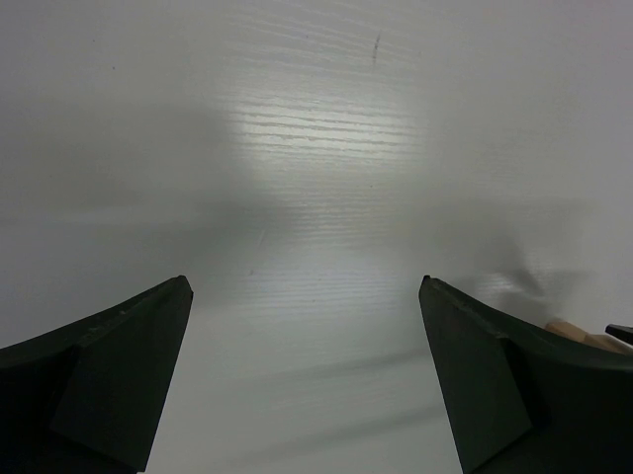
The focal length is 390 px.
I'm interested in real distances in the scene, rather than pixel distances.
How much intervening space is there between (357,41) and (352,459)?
28.5 centimetres

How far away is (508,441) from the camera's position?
79 mm

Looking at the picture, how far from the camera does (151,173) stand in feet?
0.575

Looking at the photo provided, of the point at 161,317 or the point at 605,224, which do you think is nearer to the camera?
the point at 161,317

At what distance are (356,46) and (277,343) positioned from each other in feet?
0.553

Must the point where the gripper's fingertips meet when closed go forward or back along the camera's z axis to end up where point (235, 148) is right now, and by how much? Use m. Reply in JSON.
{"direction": "forward", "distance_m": 0.036}

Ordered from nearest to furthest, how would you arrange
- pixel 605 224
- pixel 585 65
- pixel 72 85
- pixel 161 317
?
pixel 161 317
pixel 72 85
pixel 585 65
pixel 605 224

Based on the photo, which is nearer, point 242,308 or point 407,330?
point 242,308

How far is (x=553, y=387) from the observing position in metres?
0.064

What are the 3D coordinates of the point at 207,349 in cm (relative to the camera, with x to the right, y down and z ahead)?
(-6.3, 6.2, 21.5)

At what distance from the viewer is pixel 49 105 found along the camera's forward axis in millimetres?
153

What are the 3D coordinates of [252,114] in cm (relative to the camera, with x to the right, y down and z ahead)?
(-3.2, -5.9, 18.3)

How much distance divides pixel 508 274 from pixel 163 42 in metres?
0.268

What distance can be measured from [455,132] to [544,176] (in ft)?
0.293

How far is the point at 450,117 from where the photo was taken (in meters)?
0.225

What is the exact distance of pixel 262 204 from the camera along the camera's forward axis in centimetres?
20.0

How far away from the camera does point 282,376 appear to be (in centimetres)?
24.1

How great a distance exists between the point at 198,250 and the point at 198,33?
0.326 ft

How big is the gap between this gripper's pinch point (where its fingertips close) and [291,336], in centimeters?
9.4

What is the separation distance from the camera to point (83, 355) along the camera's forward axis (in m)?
0.082

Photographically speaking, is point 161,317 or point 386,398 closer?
point 161,317

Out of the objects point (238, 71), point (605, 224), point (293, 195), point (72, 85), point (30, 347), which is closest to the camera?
point (30, 347)

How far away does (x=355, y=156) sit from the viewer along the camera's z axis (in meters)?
0.211

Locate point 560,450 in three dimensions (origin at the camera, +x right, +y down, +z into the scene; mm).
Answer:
(41, 37, 66)

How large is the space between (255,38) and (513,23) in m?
0.152

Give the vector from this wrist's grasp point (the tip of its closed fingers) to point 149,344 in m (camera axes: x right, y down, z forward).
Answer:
(-0.044, 0.013, -0.035)

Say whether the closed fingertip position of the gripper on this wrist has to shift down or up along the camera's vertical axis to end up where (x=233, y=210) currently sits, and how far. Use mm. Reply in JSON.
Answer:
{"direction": "up", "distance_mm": 32}
